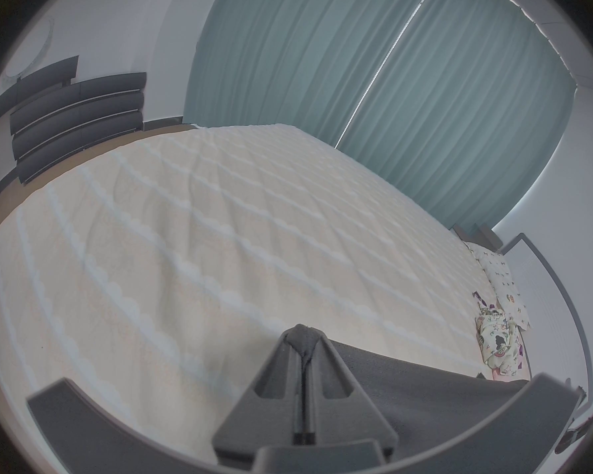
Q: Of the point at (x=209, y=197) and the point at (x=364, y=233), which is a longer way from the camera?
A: the point at (x=364, y=233)
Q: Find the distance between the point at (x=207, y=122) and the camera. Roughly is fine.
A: 1540 mm
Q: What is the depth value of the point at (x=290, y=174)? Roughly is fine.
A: 450 mm
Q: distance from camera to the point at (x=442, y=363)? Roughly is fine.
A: 208 mm
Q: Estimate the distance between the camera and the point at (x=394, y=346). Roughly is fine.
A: 208 mm
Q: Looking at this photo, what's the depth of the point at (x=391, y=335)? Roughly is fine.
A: 220 mm
